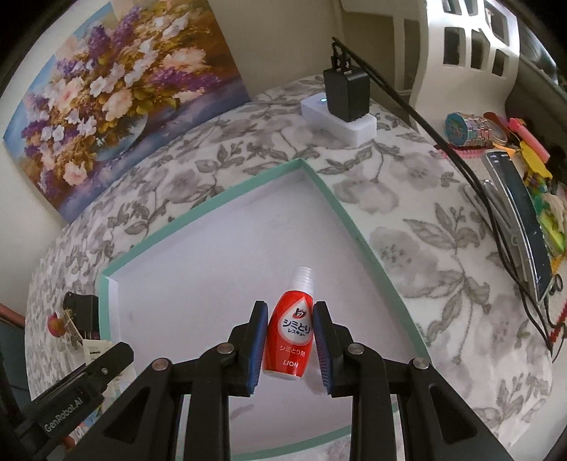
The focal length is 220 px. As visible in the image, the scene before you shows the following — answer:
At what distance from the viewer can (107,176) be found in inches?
13.75

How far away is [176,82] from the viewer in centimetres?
27.4

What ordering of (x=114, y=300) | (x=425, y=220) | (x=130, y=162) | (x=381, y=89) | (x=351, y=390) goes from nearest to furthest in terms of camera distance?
(x=351, y=390), (x=425, y=220), (x=114, y=300), (x=381, y=89), (x=130, y=162)

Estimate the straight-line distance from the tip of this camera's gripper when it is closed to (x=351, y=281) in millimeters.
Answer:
66

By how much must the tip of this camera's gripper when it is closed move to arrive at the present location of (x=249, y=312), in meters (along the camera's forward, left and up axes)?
(0.048, 0.033, -0.016)

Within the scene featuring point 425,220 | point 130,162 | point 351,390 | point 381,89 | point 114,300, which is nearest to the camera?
point 351,390

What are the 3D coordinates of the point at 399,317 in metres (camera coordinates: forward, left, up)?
(0.139, -0.082, -0.049)

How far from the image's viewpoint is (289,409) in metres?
0.136

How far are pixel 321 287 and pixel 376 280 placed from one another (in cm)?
4.5

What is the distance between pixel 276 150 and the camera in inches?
10.37

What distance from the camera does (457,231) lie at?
6.58 inches

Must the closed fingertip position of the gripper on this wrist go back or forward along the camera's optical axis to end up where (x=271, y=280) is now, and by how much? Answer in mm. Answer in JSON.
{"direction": "forward", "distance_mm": 56}

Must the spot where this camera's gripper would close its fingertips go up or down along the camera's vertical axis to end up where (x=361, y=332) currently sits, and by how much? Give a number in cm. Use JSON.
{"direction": "down", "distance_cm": 2.6}

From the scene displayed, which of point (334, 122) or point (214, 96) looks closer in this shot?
point (334, 122)

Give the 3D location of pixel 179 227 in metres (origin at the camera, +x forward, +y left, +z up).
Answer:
(0.212, 0.115, 0.024)

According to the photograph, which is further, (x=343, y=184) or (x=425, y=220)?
(x=343, y=184)

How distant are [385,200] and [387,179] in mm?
30

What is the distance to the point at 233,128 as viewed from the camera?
12.40 inches

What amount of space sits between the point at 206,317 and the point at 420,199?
0.241m

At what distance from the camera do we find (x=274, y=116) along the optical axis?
0.306 meters

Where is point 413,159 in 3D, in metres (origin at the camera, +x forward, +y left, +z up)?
(0.215, -0.152, 0.109)

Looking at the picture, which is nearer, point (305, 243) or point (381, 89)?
point (305, 243)

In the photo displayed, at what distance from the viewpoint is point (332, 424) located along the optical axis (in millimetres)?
124

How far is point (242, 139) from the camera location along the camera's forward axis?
29.1 centimetres

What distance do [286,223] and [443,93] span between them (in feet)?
0.990

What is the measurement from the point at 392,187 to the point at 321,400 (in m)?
0.210

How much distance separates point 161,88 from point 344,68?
1.090 feet
